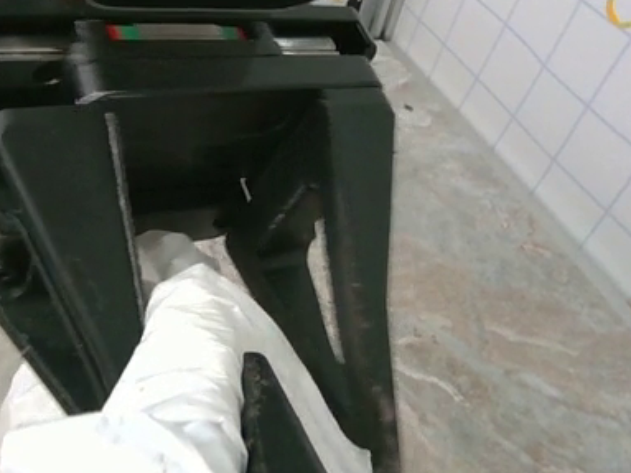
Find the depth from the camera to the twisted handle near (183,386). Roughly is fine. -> 8 cm
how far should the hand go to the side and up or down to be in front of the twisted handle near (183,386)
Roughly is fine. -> left: 1 cm; up: 1 cm
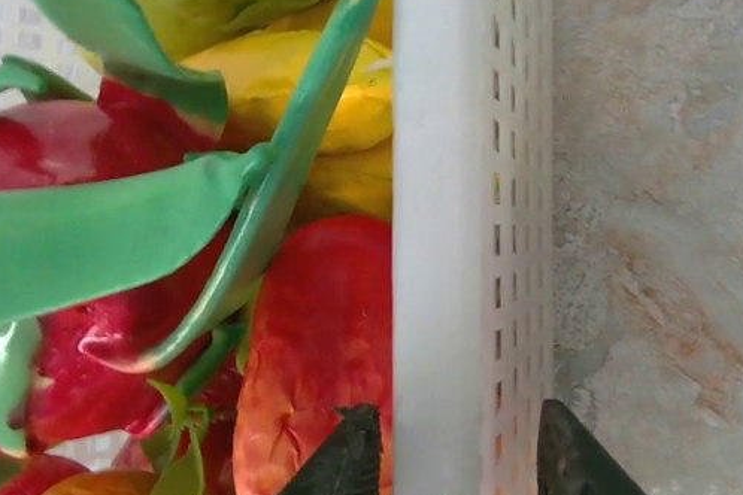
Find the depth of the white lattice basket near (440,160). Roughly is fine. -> 7 cm
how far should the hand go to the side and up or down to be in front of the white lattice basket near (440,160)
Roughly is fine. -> left: 0 cm; up: 5 cm
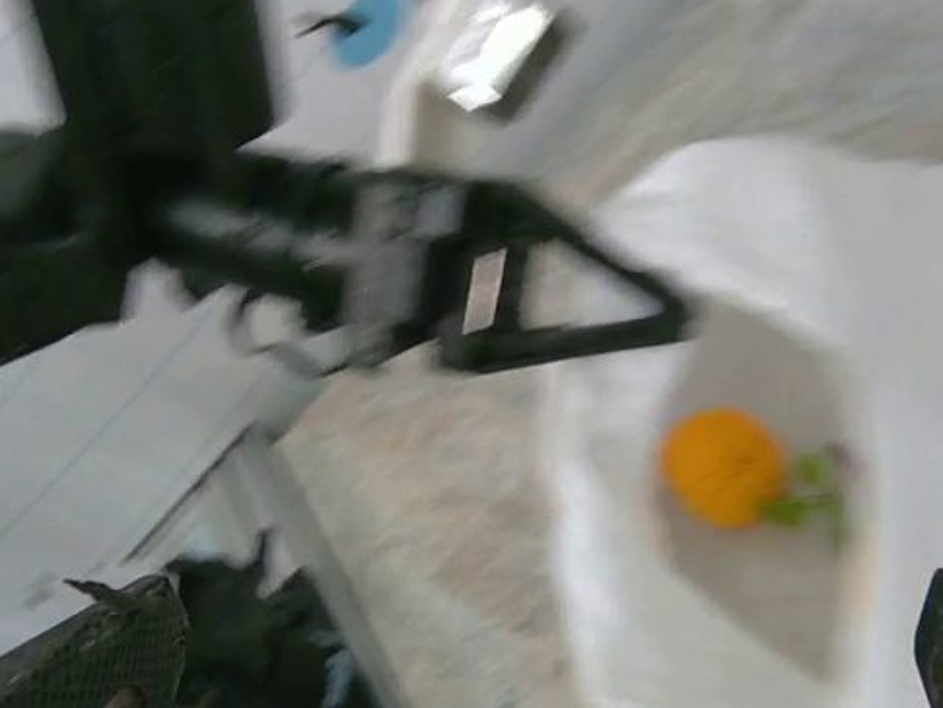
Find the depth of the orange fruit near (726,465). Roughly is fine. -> 41 cm
